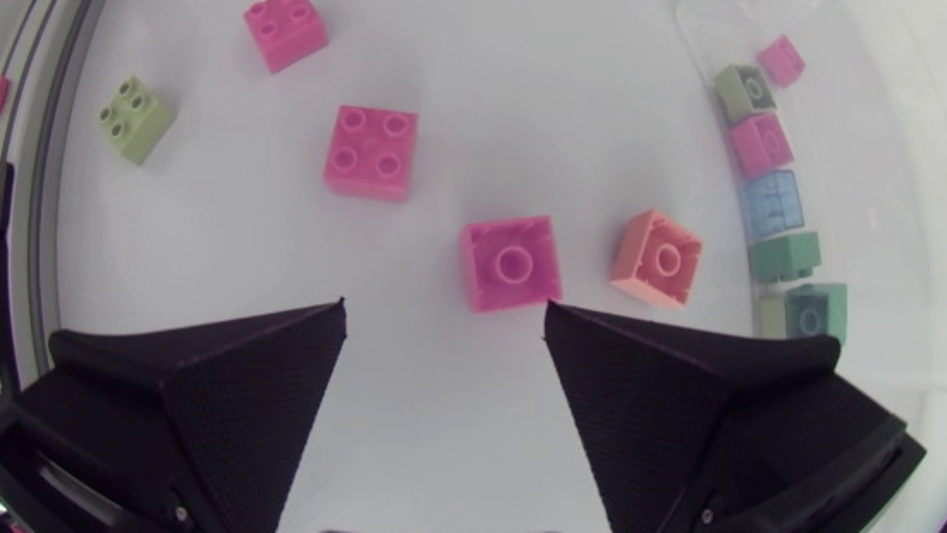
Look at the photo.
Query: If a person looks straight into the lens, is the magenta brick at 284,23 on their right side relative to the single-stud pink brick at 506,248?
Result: yes
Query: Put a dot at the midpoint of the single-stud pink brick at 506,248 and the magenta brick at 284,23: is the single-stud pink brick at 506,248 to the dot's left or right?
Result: right
